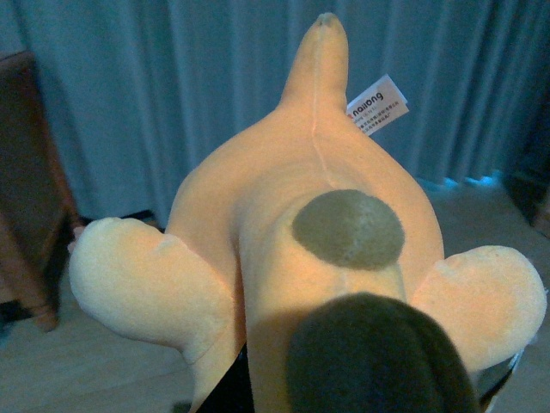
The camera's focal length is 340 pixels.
What's the camera depth reading for the orange-yellow plush toy at (283, 214)? Answer: approx. 3.2 inches
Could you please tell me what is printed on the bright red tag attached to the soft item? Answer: The tag is white, with dark printed text.
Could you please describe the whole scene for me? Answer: A pale orange-yellow plush toy fills the middle of the view, with rounded limbs, a pointed tip at the top and a white tag. A dark rounded shape and a greenish-grey oval are in front of it at the bottom. Behind it are blue-grey curtains, a light floor and a brown piece of furniture on the left.
For the point at (26, 258) and the point at (161, 201), which is farther from the camera? Answer: the point at (161, 201)
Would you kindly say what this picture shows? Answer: It shows a close-up of a pale orange-yellow plush toy in a dim room with blue-grey curtains behind it.
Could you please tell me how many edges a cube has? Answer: Twelve edges.
Need the closer of the point at (349, 366) and the point at (198, 243) to the camera. Answer: the point at (349, 366)
